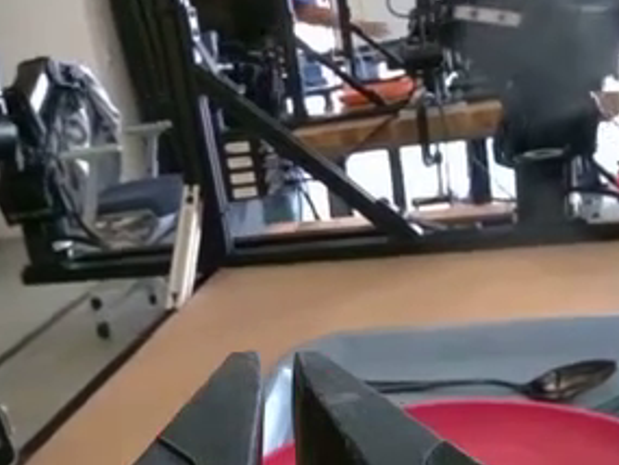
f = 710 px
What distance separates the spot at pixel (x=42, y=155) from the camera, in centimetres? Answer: 88.5 centimetres
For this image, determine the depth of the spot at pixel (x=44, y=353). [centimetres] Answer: 320.2 centimetres
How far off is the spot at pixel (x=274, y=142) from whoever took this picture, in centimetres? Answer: 80.6 centimetres
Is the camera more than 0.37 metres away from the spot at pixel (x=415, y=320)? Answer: Yes
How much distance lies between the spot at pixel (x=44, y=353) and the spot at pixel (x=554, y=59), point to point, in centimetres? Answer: 310.1 centimetres
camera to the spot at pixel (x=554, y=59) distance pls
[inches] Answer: 21.1 inches
